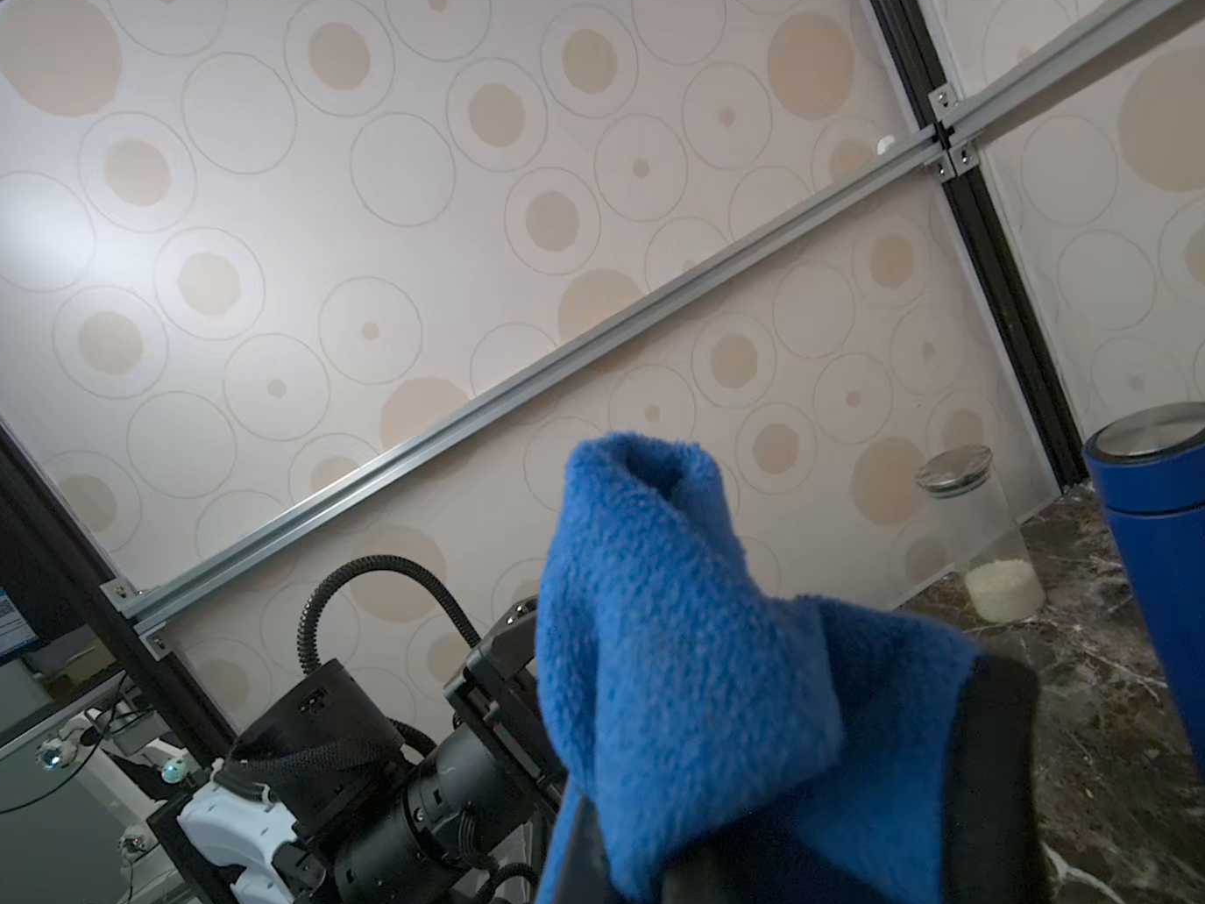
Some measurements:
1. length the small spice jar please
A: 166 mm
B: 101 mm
A
